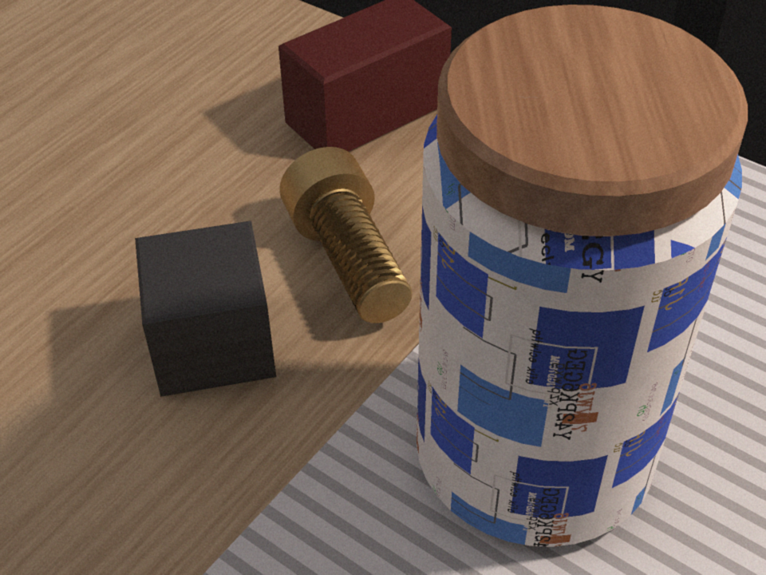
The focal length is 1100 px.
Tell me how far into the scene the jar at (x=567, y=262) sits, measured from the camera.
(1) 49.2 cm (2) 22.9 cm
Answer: 2
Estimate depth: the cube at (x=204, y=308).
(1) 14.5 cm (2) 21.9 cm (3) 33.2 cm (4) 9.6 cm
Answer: 3
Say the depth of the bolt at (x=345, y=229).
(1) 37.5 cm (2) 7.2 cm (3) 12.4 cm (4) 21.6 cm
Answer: 1
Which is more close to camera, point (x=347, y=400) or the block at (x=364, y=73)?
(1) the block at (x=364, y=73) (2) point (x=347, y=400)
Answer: 2
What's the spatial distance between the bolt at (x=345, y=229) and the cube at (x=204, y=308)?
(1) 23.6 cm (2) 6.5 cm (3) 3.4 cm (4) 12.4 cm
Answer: 2
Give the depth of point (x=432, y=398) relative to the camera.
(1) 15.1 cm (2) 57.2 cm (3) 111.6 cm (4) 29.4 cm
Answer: 4
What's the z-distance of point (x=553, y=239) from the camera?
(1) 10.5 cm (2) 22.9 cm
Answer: 2
